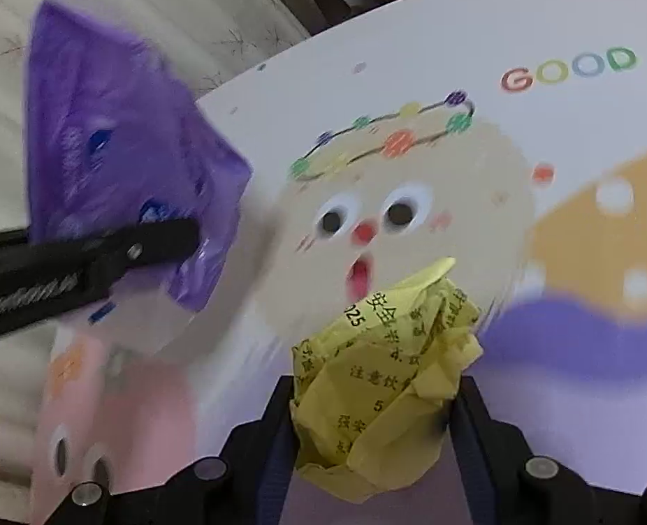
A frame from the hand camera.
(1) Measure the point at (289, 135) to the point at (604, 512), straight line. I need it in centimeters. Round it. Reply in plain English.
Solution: Somewhere around 25 cm.
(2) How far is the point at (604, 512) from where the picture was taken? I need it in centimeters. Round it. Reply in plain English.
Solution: Depth: 6 cm.
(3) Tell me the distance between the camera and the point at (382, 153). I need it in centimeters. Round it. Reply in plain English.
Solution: Roughly 20 cm from the viewpoint.
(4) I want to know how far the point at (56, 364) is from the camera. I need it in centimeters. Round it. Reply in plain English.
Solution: 36 cm.
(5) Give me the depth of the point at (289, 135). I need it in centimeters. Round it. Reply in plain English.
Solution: 26 cm from the camera.
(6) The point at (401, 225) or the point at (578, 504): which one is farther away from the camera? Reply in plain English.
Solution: The point at (401, 225), by depth.
